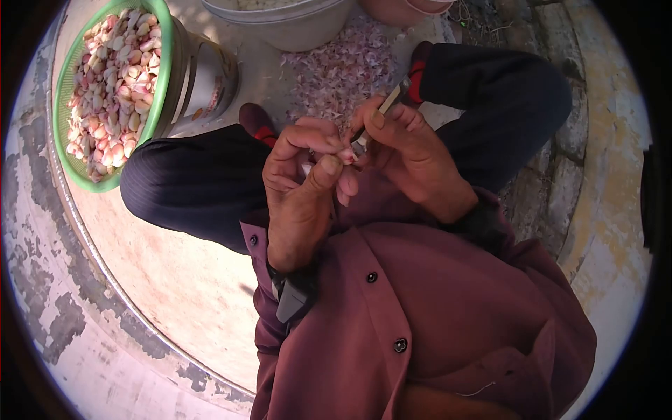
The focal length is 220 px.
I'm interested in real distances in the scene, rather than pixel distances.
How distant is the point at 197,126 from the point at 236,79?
0.212 meters

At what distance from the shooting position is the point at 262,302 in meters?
0.253

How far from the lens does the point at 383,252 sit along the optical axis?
0.708ft

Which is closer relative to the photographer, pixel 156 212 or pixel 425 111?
pixel 156 212

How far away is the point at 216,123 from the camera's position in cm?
60.1

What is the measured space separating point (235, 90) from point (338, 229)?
0.527 meters

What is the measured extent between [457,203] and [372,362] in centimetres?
17.5

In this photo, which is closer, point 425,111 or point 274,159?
point 274,159

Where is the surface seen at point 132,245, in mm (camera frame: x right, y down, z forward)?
(-1125, 256, 805)

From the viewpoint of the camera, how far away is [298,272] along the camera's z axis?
234mm

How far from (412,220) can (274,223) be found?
0.577ft

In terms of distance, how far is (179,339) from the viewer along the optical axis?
1287 millimetres

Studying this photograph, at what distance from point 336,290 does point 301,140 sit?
158mm

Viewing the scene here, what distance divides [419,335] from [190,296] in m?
1.306

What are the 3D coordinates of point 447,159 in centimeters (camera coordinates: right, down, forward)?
(10.7, -3.7, 17.5)

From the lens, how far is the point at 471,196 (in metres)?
0.202

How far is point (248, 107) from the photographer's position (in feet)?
1.858

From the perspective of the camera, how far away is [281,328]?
250 millimetres

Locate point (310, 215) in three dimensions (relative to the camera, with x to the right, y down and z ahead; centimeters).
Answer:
(-1.6, 1.3, 18.2)

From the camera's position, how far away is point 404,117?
0.599 feet
